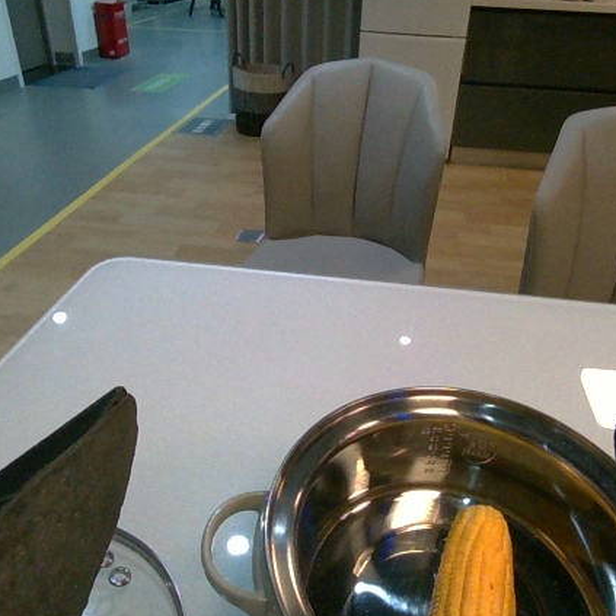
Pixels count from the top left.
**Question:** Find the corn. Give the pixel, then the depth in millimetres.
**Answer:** (474, 568), 298mm

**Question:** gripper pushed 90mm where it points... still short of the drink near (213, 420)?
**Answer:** Not in the image.

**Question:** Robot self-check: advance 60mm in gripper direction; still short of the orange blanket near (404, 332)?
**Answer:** Not in this picture.

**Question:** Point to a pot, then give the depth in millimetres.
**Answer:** (337, 471), 395mm

